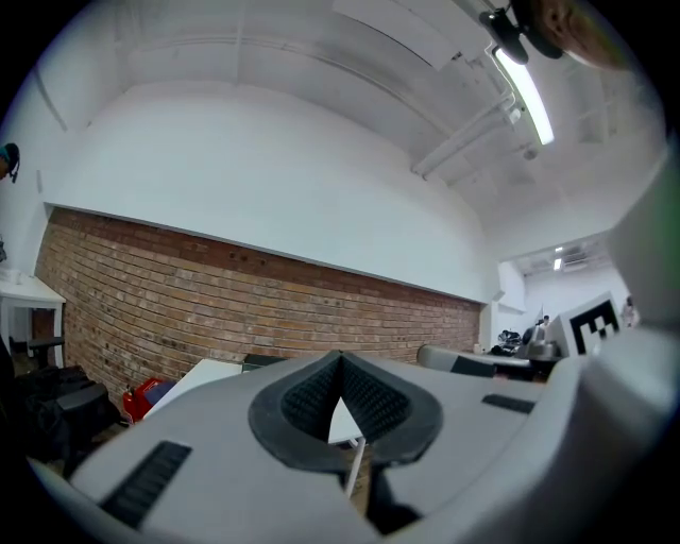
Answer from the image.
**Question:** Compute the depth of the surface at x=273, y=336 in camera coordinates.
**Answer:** 34.8 inches

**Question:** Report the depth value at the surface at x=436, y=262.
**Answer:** 57.3 inches

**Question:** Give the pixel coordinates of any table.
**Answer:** x=207, y=372

